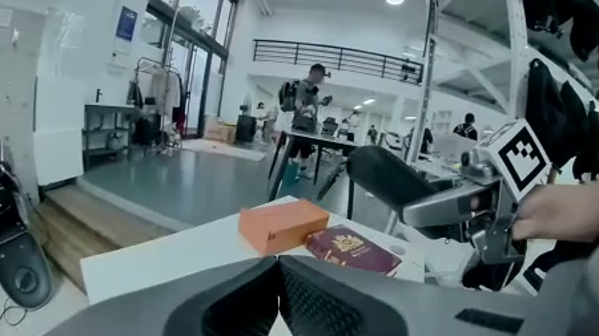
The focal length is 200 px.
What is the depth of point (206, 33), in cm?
444.3
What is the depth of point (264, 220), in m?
0.534
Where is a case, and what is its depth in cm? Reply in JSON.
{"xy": [284, 226], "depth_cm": 51.9}
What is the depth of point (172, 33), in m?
3.325
